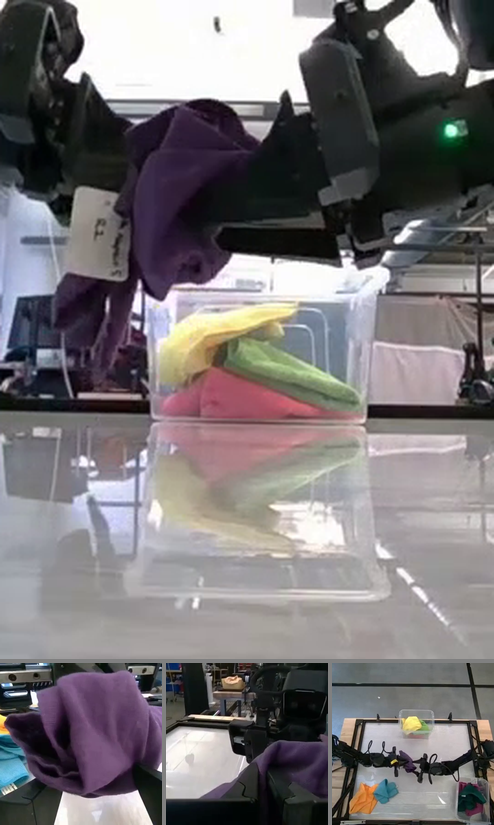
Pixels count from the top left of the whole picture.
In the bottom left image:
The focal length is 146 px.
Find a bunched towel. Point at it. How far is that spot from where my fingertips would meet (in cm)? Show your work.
Where the fingertips would meet: pixel (101, 769), depth ≈ 10.9 cm
Bunched towel: pixel (93, 730), depth ≈ 7.5 cm
Forward = object depth − fingertip depth = 7.5 − 10.9 = -3.4 cm
Right of the fingertips ≈ -0.7 cm
Down from the fingertips ≈ -2.6 cm
Total distance = √(forward² + right² + down²) = √((-3.4)² + (-0.7)² + (-2.6)²) = 4.3 cm
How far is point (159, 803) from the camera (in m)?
0.075
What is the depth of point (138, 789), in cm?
9.8
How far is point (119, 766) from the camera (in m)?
0.087
